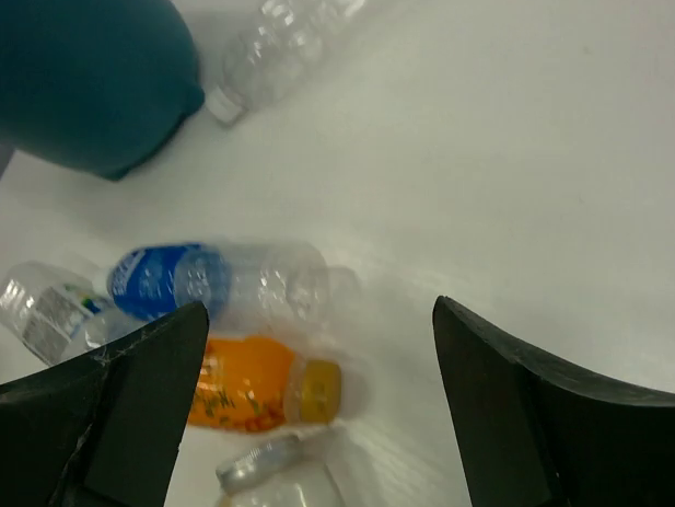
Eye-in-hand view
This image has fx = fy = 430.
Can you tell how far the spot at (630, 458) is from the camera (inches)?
2.1 inches
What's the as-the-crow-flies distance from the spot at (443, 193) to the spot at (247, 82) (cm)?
22.1 centimetres
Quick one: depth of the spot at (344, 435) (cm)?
28.1 centimetres
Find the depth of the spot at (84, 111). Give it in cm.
35.5 centimetres
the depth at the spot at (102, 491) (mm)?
82 millimetres
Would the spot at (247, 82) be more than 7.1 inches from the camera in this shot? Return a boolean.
True
